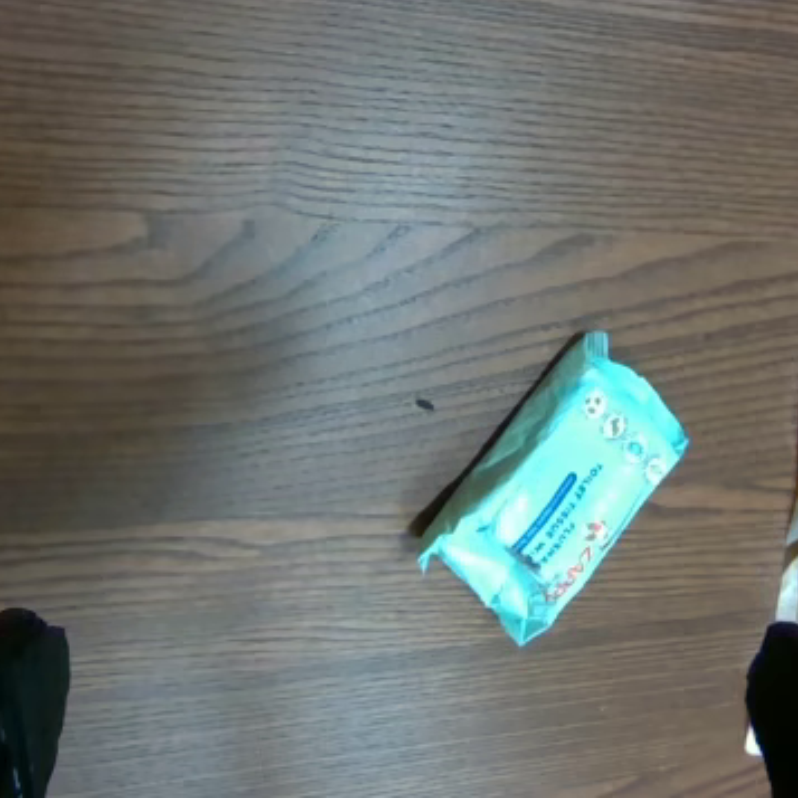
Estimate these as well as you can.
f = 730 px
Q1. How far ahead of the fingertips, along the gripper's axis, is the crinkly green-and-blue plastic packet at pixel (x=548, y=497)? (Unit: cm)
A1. Approximately 19 cm

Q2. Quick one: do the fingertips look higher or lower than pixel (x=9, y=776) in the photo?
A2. Higher

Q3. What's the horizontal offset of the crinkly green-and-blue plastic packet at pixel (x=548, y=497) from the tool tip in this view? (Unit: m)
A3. 0.06 m to the right

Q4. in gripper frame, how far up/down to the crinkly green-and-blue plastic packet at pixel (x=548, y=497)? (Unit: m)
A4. 0.10 m down

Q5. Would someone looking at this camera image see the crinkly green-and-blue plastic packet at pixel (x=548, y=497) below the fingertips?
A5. No

